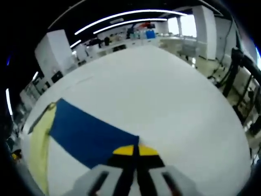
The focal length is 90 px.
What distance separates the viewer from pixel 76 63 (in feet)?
6.282

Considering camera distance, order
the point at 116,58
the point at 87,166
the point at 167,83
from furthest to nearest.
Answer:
the point at 116,58, the point at 167,83, the point at 87,166

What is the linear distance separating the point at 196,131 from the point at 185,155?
47mm

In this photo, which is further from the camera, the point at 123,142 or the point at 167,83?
the point at 167,83

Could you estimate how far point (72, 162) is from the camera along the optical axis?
0.114 meters

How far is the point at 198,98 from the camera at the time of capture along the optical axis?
0.159 meters

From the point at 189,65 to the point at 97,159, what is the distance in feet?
1.369

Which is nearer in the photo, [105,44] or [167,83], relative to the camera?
[167,83]

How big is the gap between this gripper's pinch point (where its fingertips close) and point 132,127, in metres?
0.031

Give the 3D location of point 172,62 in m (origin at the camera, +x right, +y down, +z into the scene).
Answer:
(0.170, -0.193, 0.318)

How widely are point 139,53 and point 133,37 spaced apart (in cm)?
565.0

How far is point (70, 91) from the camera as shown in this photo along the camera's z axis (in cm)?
36.5

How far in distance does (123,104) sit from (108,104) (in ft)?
0.143

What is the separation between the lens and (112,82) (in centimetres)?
28.8

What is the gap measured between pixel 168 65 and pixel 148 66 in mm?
85

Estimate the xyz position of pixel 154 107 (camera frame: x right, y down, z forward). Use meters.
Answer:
(0.040, 0.004, 0.172)

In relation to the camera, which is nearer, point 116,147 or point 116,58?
point 116,147

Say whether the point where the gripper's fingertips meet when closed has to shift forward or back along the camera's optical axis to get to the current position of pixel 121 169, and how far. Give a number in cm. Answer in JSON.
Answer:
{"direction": "back", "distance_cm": 7.0}

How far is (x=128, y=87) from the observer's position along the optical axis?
242mm

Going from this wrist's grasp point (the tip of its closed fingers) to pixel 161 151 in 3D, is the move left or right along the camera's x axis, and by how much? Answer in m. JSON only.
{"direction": "right", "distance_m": 0.029}

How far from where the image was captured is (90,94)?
0.273 meters

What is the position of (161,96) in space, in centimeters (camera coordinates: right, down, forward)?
(6.2, -2.1, 18.8)

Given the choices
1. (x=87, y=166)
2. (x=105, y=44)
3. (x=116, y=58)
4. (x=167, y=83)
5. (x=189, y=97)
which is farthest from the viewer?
(x=105, y=44)

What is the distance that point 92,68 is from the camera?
0.550m

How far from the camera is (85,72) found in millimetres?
532

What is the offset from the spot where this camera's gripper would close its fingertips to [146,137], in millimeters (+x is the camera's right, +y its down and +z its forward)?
(8, -3, 5)

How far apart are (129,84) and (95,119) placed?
138 millimetres
